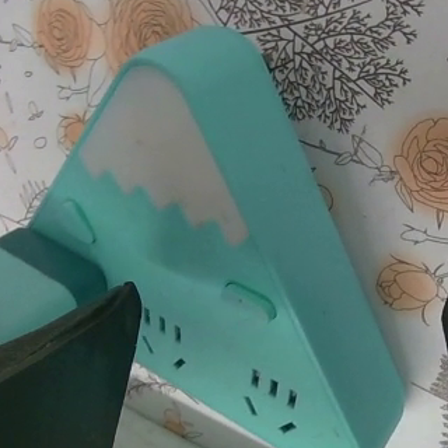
**Does the teal plastic socket block near (186,196) lie left or right of the jaws?
A. right B. left**
B

**Along the gripper's pointing direction, how far is the fingertip plane from the teal plastic socket block near (186,196)?
A. 0.5 inches B. 1.1 inches**
A

